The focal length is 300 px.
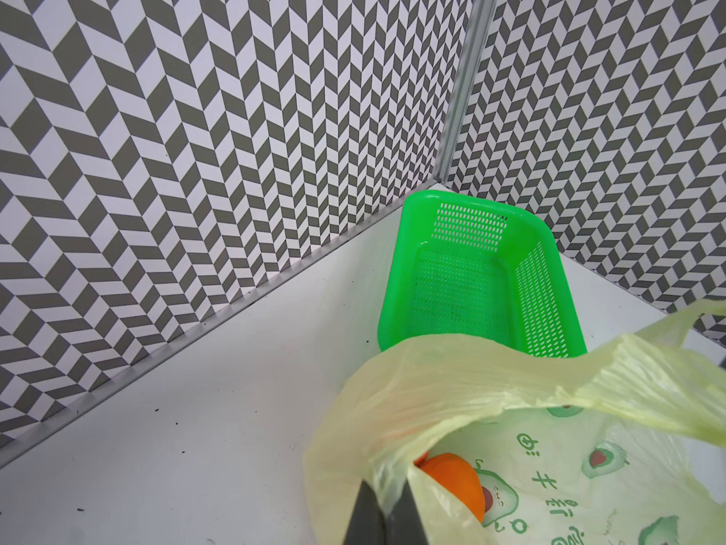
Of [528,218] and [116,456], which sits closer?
[116,456]

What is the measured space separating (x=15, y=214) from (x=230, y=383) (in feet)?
0.869

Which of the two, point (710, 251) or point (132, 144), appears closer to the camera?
point (132, 144)

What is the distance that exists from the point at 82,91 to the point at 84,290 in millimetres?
189

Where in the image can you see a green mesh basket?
(392, 278)

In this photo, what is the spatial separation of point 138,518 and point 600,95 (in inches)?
33.86

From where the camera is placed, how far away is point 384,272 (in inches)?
22.45

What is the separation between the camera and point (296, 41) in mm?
367

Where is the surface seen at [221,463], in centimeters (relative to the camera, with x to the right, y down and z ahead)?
(-16.7, 21.2, 35.0)

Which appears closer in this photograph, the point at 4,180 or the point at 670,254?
the point at 4,180

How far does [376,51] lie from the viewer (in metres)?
0.458

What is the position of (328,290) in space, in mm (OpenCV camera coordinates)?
(-58, 33, 529)

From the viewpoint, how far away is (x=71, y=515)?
1.023 ft

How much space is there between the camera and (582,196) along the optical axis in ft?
2.027

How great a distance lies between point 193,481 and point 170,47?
0.415 metres

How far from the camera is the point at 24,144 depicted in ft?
0.835

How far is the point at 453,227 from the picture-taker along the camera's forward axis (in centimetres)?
57.5

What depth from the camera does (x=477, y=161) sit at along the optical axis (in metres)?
0.733
